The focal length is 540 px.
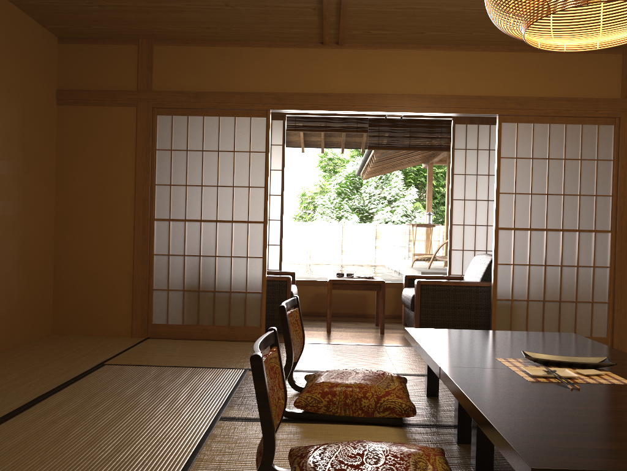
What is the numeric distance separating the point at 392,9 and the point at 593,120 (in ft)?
6.50

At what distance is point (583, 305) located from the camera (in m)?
7.33

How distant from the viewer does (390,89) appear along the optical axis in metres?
4.51

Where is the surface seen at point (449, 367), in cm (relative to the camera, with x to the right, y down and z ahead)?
(56, 50, 223)

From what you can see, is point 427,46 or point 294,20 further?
point 427,46

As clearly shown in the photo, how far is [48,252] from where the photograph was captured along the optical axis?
4504 millimetres

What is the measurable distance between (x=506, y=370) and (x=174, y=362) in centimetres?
231

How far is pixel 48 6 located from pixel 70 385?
2.72 meters

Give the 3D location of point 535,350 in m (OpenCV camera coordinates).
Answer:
(1.08, 0.50, 2.64)

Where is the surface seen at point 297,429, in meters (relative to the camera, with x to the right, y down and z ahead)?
(-0.07, 0.83, 2.47)

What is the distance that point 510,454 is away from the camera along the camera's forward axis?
1.38 metres

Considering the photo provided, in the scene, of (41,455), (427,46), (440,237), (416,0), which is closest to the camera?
(41,455)

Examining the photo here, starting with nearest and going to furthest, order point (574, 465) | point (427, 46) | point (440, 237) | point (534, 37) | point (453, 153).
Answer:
point (574, 465), point (534, 37), point (427, 46), point (453, 153), point (440, 237)

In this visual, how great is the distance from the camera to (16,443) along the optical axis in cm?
222

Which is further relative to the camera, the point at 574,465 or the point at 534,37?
the point at 534,37

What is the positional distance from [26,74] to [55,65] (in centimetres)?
48

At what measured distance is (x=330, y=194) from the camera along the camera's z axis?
18.7 m

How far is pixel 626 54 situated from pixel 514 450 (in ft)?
14.0

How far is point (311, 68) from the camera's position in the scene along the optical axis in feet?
14.8

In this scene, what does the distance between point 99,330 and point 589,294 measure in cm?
636

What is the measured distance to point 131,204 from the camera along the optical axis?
15.0 feet

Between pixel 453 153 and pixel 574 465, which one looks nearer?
pixel 574 465

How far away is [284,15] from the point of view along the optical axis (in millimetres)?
3970
